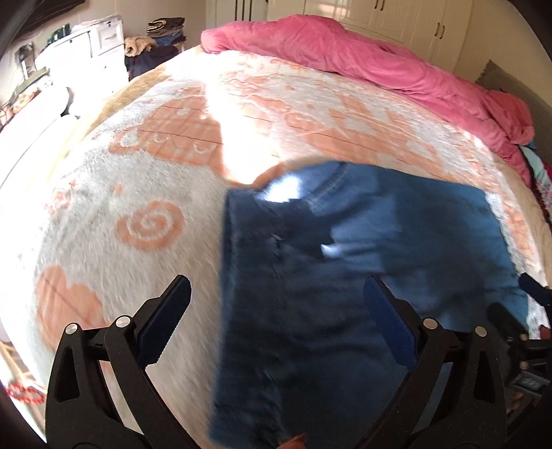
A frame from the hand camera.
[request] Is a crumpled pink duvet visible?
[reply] yes
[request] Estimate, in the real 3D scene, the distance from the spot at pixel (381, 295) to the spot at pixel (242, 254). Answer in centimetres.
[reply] Just about 10.0 cm.
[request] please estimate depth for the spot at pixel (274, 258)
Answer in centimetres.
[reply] Estimated at 15.1 cm.
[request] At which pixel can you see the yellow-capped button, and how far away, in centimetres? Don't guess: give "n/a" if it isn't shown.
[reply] n/a
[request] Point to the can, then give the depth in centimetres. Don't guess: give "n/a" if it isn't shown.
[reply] n/a
